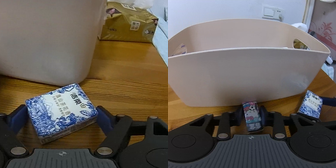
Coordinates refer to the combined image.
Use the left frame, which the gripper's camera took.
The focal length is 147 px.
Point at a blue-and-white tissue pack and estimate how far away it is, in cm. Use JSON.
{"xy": [62, 113], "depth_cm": 12.7}
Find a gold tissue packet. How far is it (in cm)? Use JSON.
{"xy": [128, 25], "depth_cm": 25.9}
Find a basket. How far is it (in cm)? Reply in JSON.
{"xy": [24, 30], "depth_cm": 12.9}
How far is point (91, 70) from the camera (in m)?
0.220
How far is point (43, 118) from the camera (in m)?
0.123
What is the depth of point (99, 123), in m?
0.121
